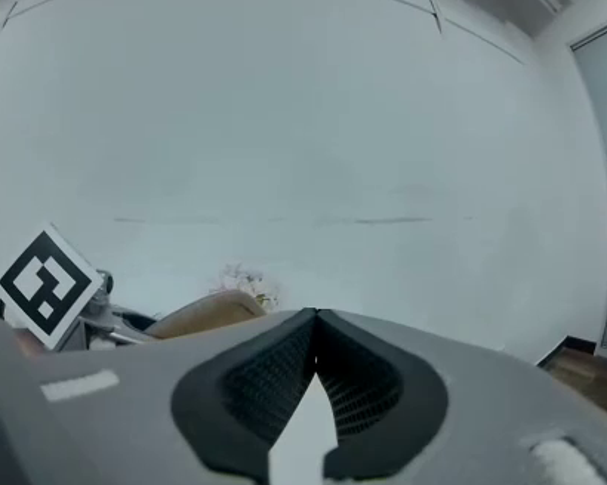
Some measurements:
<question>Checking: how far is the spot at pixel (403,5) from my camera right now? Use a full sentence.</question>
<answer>The spot at pixel (403,5) sits 61.6 centimetres from the camera.</answer>
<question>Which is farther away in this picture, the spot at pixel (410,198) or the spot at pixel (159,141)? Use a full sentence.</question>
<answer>For the spot at pixel (410,198) versus the spot at pixel (159,141), the deeper object is the spot at pixel (410,198).</answer>
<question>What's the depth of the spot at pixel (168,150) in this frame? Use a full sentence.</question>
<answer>The scene depth at the spot at pixel (168,150) is 54.6 centimetres.</answer>
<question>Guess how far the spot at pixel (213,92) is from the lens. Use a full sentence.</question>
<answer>The image puts the spot at pixel (213,92) at a depth of 55.0 centimetres.</answer>
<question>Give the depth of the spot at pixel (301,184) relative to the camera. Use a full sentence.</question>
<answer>In camera coordinates, the spot at pixel (301,184) has a depth of 61.9 centimetres.</answer>
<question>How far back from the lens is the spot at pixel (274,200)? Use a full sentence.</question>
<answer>The range from the camera to the spot at pixel (274,200) is 61.0 centimetres.</answer>
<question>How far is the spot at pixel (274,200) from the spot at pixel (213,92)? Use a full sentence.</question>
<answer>In the real scene, the spot at pixel (274,200) and the spot at pixel (213,92) are separated by 37.9 centimetres, point to point.</answer>
